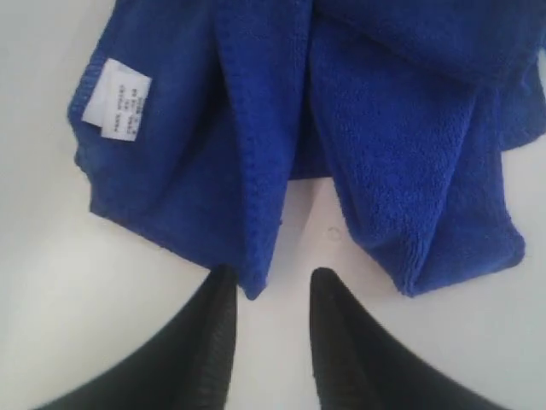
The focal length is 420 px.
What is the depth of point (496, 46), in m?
0.143
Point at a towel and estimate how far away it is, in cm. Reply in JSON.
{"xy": [340, 127], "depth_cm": 15.7}
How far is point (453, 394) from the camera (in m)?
0.063
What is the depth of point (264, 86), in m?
0.156
